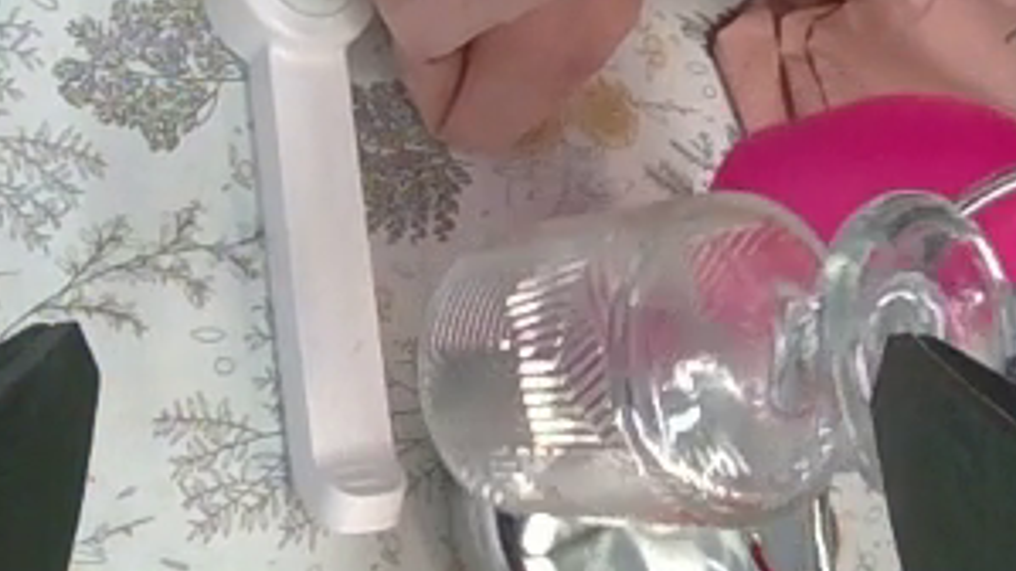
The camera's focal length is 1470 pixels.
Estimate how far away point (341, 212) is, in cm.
48.6
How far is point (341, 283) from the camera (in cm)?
48.0
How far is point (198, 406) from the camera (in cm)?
46.4
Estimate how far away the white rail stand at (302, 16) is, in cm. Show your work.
Real span ≈ 4.9 cm
Opposite edges: (219, 30), (364, 6)
Span in pixels = sqrt((364 - 219)^2 + (30 - 6)^2) = 147 px
Distance = focal length * real span / span in pixels = 1470 * 4.9 / 147 = 49.0 cm
